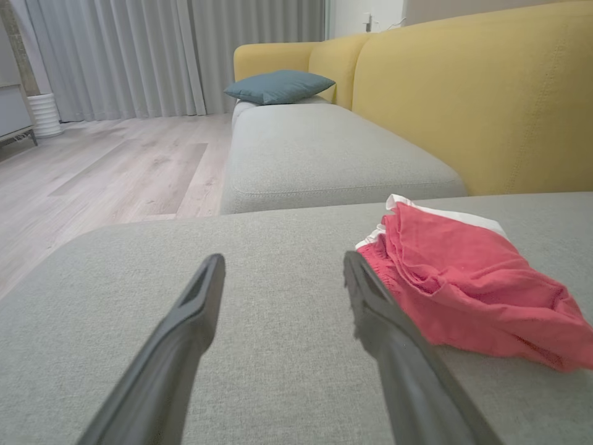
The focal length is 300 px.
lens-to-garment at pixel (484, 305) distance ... 190 mm
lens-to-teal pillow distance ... 1595 mm
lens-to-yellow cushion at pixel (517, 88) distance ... 570 mm
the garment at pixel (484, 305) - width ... 82 mm
